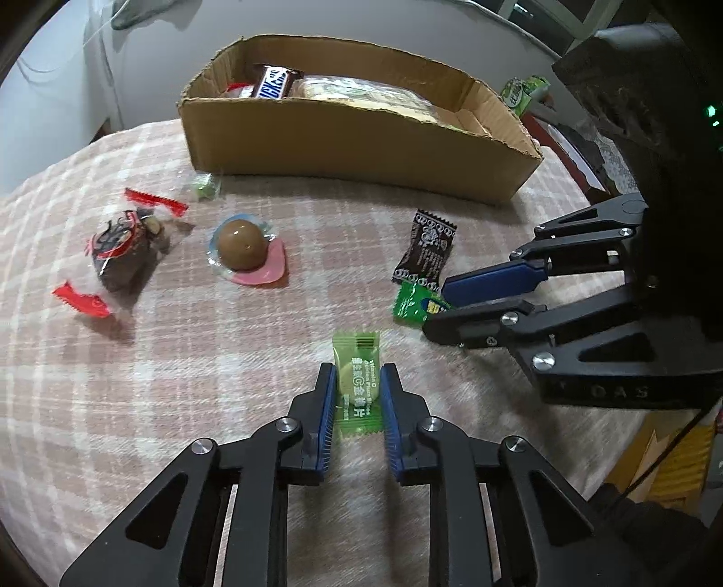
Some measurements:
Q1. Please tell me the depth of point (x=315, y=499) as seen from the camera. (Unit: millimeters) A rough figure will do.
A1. 101 mm.

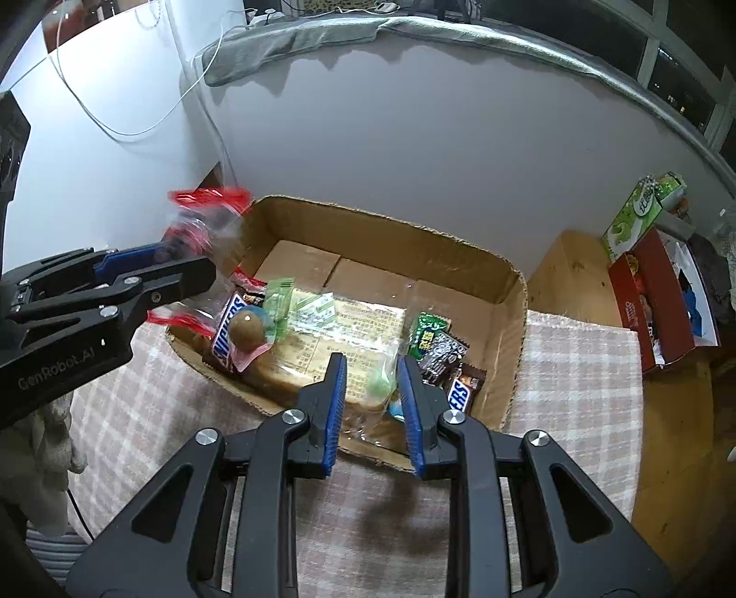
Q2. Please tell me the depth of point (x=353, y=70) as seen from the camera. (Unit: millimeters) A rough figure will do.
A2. 422 mm.

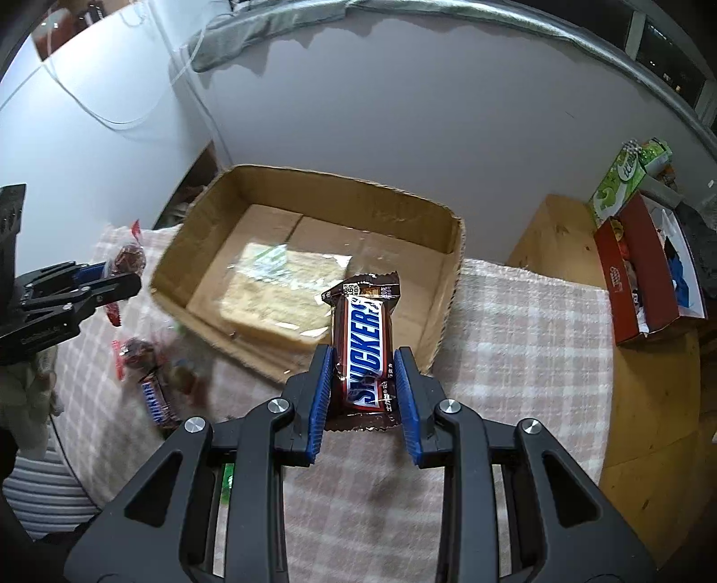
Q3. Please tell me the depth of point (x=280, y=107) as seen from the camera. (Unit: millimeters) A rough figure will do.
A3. 552 mm.

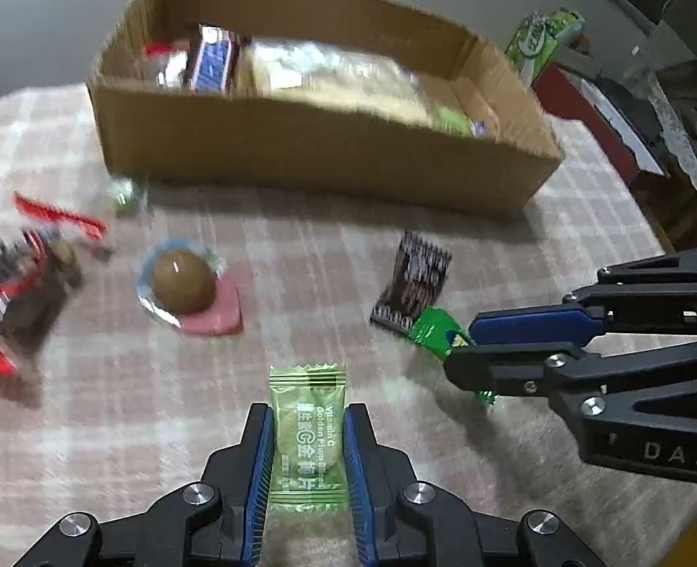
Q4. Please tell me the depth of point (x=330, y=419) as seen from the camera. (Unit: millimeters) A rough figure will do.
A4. 121 mm.

